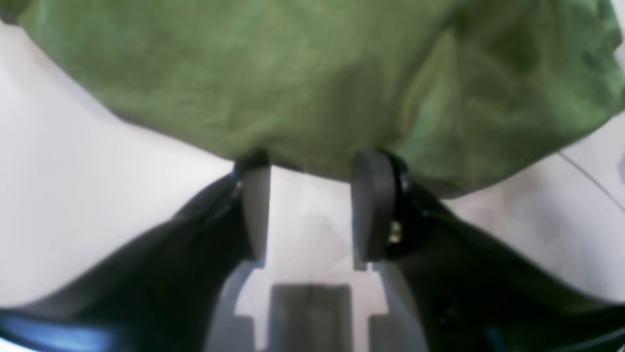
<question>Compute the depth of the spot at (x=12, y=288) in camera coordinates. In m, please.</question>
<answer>0.081</answer>
